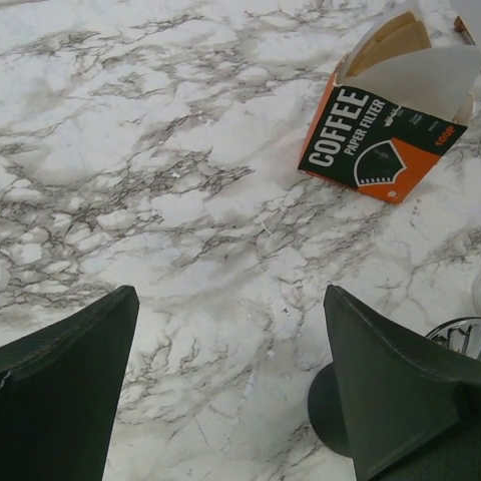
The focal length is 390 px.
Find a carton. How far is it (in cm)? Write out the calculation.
Pixel: (396, 105)
Opposite edges: (335, 68), (445, 152)
Apparent span = sqrt((445 - 335)^2 + (152 - 68)^2) = 138 px
True span ≈ 13.8 cm
Depth = focal length * true span / apparent span = 390 * 13.8 / 138 = 39.0 cm
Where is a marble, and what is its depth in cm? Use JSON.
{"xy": [112, 140], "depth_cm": 45.5}
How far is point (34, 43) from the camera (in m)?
0.489
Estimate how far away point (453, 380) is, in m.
0.061
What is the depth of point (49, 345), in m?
0.090
